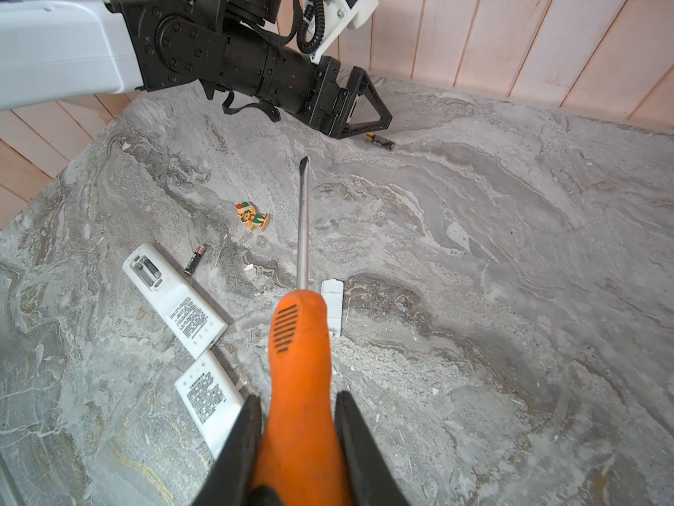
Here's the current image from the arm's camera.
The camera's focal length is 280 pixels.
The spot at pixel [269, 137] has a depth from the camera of 45.2 cm.
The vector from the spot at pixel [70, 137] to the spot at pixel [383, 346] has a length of 73.8 cm.
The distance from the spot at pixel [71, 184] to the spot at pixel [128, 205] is 16.4 cm.
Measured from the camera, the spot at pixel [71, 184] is 45.9 cm away.
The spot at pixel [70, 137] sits 52.8 cm from the camera.
